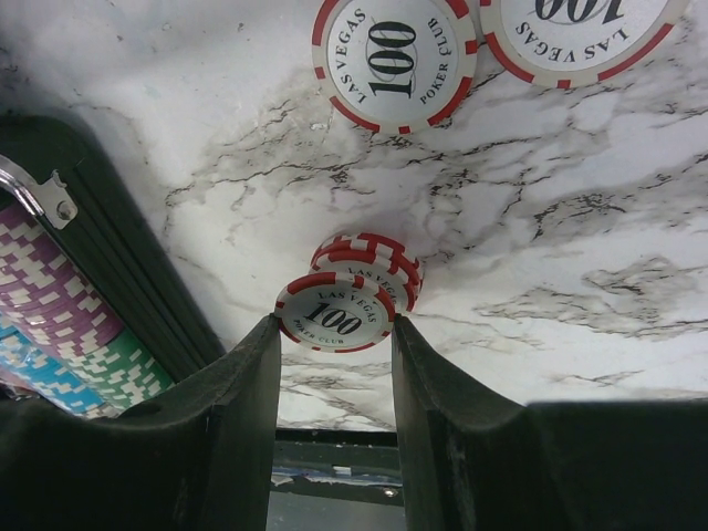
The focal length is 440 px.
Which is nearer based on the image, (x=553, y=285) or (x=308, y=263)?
(x=553, y=285)

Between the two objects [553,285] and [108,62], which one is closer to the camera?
[108,62]

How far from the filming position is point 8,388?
0.930ft

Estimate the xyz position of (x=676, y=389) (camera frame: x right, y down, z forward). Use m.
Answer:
(0.134, 0.051, 0.180)

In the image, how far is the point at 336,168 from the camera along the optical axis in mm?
135

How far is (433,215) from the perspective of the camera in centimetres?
14.1

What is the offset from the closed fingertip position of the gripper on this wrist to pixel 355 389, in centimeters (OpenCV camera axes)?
(0.5, 4.9, 9.6)

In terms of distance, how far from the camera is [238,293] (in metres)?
0.20

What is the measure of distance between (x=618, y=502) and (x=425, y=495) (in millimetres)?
46

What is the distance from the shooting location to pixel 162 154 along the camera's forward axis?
14.7cm

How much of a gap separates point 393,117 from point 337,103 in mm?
15

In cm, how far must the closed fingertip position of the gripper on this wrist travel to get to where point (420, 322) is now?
4.9

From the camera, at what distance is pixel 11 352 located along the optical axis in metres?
0.19

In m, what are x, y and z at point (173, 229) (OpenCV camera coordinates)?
(-0.074, -0.015, 0.175)

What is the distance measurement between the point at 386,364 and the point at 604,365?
9.6cm

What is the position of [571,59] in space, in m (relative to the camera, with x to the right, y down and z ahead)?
(0.048, -0.047, 0.096)

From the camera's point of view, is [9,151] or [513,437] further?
[9,151]

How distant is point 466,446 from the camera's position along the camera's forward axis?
4.6 centimetres

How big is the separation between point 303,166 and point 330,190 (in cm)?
1.2

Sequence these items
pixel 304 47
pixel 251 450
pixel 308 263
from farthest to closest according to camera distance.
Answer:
pixel 308 263
pixel 304 47
pixel 251 450

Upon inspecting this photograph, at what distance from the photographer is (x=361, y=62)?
0.351 feet

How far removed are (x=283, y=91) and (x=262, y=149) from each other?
22 mm

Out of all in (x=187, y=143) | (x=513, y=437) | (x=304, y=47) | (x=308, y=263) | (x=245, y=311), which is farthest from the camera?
(x=245, y=311)

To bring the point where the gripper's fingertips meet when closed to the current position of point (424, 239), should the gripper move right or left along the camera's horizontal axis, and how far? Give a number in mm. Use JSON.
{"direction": "right", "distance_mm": 29}

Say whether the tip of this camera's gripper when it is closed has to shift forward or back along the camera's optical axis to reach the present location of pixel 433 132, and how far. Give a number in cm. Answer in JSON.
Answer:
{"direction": "back", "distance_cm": 3.0}

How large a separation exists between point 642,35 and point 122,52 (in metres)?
0.13

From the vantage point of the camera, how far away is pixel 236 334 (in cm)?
22.8
